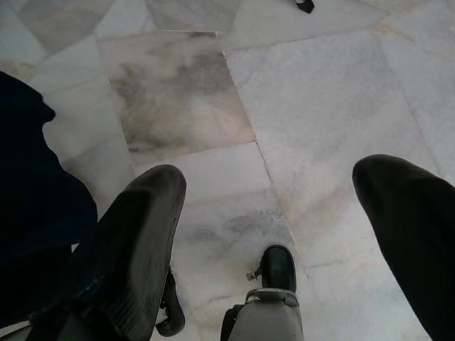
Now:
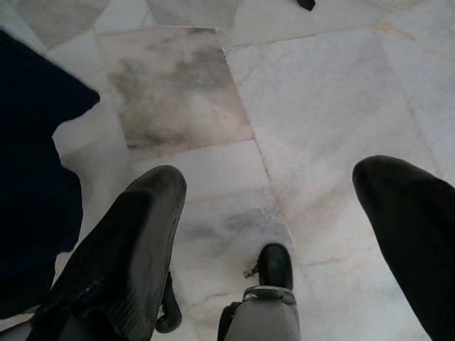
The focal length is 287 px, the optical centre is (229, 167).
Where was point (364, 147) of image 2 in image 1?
[365, 148]
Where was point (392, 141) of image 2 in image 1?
[393, 141]
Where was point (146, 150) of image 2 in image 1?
[148, 154]
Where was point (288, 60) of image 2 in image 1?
[288, 62]
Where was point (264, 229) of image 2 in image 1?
[266, 232]
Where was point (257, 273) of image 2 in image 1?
[259, 276]
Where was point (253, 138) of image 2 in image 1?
[254, 140]
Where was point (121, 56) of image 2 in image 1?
[122, 61]
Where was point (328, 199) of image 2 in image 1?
[330, 200]
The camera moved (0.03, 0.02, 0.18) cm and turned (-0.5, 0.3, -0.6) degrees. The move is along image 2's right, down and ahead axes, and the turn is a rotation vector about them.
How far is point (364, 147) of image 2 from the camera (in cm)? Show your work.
Same point in image 1: (365, 148)
Lens distortion: small
With the camera's turn undone = (365, 148) rotated by (0.5, -0.3, 0.6) degrees = (363, 147)
Disparity in x = 363 − 364 = -1 px, too small to triangulate
Depth by eye ≈ 60.1 cm
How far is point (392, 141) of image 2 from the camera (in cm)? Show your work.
Same point in image 1: (393, 141)
Lens distortion: small
With the camera's turn undone = (393, 141) rotated by (0.5, -0.3, 0.6) degrees = (391, 140)
Disparity in x = 391 − 392 = -1 px, too small to triangulate
Depth by eye ≈ 59.4 cm
